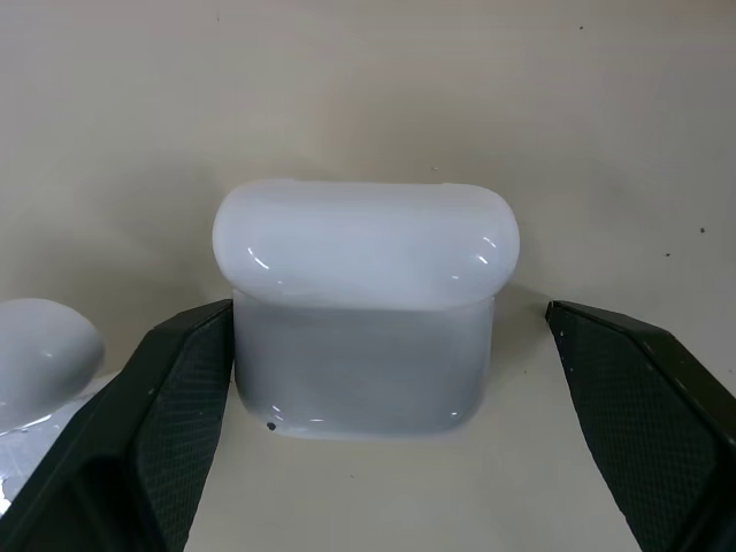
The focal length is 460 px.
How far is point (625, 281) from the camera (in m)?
0.102
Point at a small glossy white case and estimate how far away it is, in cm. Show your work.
Pixel: (365, 309)
Edges: (234, 307), (493, 312)
Apparent span = √((493 − 234)² + (312 − 307)²) = 259 px
True span ≈ 4.6 cm
Distance from the camera = focal length × true span ÷ apparent span = 460 × 4.6 ÷ 259 = 8.2 cm
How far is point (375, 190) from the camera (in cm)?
7.6
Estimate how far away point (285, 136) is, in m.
0.103
